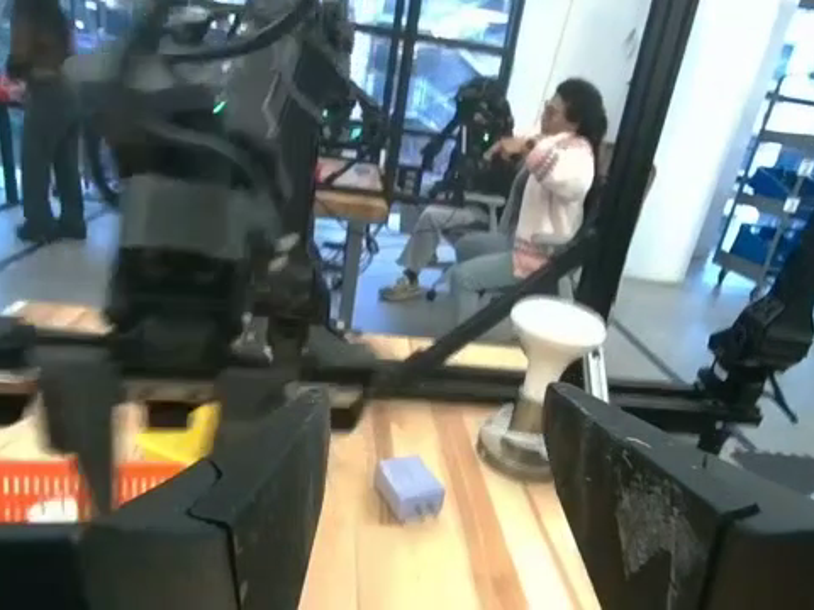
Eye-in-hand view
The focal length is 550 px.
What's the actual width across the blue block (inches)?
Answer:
1.9 inches
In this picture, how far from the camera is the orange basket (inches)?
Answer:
16.3 inches
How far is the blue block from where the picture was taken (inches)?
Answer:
19.2 inches
